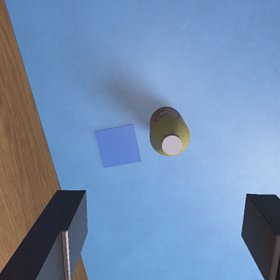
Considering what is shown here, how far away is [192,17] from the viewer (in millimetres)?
536

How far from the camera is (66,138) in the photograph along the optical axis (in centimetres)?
60.4

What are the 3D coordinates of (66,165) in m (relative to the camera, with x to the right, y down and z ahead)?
(-0.157, 0.054, 0.620)

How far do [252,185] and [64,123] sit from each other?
1.378 feet

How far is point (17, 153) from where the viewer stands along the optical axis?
61.95 inches

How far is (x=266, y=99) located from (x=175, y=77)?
18.7cm

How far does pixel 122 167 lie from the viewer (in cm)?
61.6

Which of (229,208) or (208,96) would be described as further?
(229,208)

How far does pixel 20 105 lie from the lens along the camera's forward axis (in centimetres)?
150.5

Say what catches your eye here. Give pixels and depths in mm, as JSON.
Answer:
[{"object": "tile", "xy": [118, 146], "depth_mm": 601}, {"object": "bottle", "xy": [168, 132], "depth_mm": 443}]

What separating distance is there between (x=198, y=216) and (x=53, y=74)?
430 mm

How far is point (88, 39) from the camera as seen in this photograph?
55.3cm

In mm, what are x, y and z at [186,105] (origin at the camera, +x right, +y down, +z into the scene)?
(95, -70, 578)

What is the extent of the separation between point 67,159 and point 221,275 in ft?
1.474

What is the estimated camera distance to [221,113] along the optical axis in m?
0.579

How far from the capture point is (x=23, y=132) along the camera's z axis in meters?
1.543
